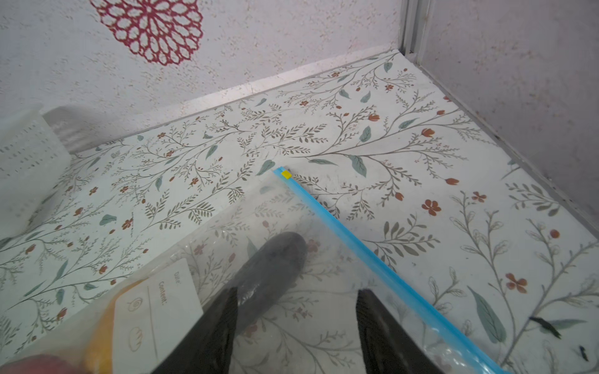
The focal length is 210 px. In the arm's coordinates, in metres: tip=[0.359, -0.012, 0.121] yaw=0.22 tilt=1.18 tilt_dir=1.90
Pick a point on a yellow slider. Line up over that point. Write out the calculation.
Yellow slider: pixel (286, 175)
Where the gripper would land: (328, 332)
Offset right in the image ~ -0.036 m
Offset up in the image ~ 0.160 m
Image right, in the arm's axes = (cos(yaw), sin(yaw)) = (cos(0.22), sin(0.22)) = (0.976, 0.218)
Image up, in the arm's axes = (-sin(yaw), cos(yaw)) = (-0.218, 0.976)
Move = offset right * image right + offset up * image up = -0.036 * (0.976, 0.218) + 0.160 * (-0.218, 0.976) = (-0.070, 0.148) m
Goal = tip + move = (0.359, -0.012) + (-0.070, 0.148) = (0.289, 0.136) m
Length of the move = sqrt((-0.070)**2 + 0.148**2) = 0.164 m
Already lined up (within 0.02 m)? 0.164 >= 0.02, so no
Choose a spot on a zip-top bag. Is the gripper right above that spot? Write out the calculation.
Zip-top bag: pixel (275, 207)
Where the gripper would land: (328, 332)
Offset right in the image ~ -0.053 m
Offset up in the image ~ 0.124 m
Image right, in the arm's axes = (cos(yaw), sin(yaw)) = (cos(0.22), sin(0.22)) = (0.976, 0.218)
Image up, in the arm's axes = (-sin(yaw), cos(yaw)) = (-0.218, 0.976)
Move = offset right * image right + offset up * image up = -0.053 * (0.976, 0.218) + 0.124 * (-0.218, 0.976) = (-0.079, 0.109) m
Goal = tip + move = (0.359, -0.012) + (-0.079, 0.109) = (0.280, 0.097) m
Length of the move = sqrt((-0.079)**2 + 0.109**2) = 0.135 m
Lined up (within 0.02 m)? 0.135 >= 0.02, so no
